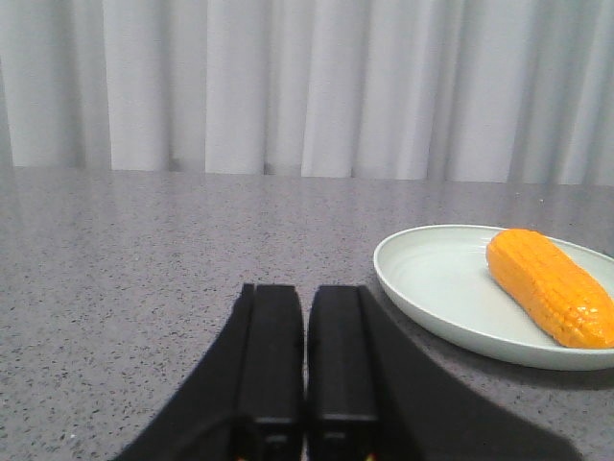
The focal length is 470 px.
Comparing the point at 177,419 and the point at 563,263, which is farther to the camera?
the point at 563,263

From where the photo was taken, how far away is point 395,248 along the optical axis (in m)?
0.400

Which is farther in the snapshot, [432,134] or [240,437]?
[432,134]

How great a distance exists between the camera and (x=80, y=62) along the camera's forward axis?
0.678 m

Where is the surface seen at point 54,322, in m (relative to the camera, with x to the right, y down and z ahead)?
(-0.165, 0.073, 0.309)

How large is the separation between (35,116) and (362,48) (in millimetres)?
477

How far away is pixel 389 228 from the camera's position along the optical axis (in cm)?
51.1

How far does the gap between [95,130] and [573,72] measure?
2.290ft

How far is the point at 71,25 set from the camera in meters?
0.658

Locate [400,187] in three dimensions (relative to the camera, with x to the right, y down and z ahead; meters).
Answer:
(0.135, -0.031, 0.686)

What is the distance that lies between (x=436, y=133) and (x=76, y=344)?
22.96 inches

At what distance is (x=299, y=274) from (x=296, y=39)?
39.8 cm

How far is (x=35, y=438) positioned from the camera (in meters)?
0.215

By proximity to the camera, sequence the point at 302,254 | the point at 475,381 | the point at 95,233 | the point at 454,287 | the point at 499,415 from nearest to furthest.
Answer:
the point at 499,415 → the point at 475,381 → the point at 454,287 → the point at 302,254 → the point at 95,233

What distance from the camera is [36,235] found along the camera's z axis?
17.73 inches

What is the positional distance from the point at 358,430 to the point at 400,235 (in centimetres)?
34.2

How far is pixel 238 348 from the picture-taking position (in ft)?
0.282

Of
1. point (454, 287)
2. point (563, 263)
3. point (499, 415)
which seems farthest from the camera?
point (454, 287)

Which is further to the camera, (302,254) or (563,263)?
(302,254)

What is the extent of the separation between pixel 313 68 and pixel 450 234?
1.129 feet

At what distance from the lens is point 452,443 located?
0.061m

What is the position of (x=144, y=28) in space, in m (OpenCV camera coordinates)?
(-0.222, -0.245, 0.644)

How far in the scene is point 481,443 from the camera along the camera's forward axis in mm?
61
